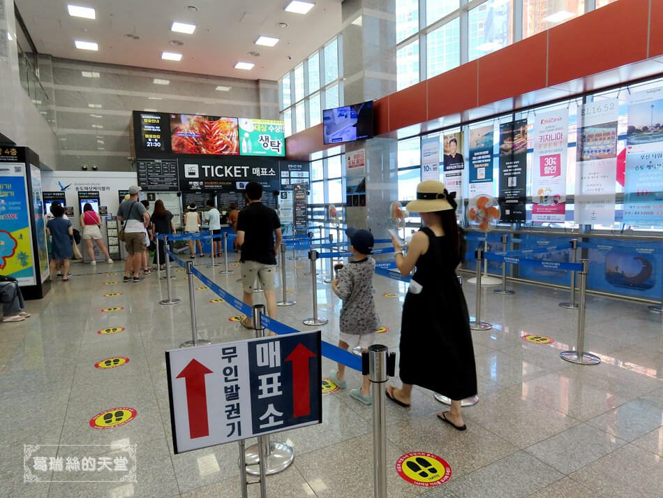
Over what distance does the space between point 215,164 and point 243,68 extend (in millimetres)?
4959

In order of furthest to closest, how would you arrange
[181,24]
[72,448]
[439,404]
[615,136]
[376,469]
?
[181,24]
[615,136]
[439,404]
[72,448]
[376,469]

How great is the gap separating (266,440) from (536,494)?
1.45 metres

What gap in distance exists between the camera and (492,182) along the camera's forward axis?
7.89 metres

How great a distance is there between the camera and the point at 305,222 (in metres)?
13.6

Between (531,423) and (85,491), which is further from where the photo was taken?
(531,423)

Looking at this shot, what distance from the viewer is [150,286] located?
7590 millimetres

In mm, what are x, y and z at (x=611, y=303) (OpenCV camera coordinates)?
(3990, 775, 5805)

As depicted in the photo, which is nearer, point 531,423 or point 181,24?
point 531,423

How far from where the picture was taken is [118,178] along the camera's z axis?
1148 centimetres

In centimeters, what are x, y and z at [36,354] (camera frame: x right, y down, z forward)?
(-301, 108, 416)

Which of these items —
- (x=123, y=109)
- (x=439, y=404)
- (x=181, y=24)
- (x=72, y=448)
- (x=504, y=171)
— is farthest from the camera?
(x=123, y=109)

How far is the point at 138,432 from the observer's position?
2.67 metres

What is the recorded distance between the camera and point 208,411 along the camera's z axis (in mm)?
1441

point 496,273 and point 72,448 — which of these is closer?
point 72,448

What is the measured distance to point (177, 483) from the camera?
7.15 ft

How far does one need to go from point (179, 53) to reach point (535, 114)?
1197cm

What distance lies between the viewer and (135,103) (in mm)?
15320

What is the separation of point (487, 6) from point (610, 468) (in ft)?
27.7

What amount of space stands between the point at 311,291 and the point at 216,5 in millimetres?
8351

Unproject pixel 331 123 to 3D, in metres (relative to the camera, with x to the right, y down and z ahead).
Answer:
(0.01, -3.19, 10.41)

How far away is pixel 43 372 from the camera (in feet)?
12.1

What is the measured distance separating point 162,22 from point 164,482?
41.2 feet
